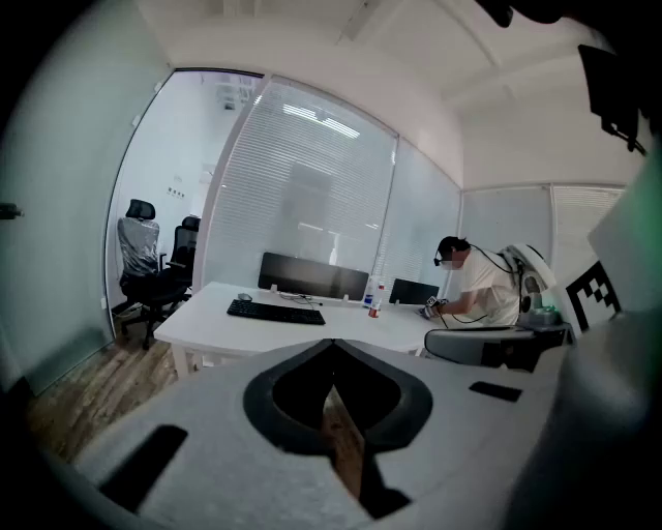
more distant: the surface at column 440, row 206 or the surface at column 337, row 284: The surface at column 440, row 206
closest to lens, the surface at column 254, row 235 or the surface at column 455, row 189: The surface at column 254, row 235
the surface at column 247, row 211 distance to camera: 89.5cm
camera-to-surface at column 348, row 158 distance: 106.2cm
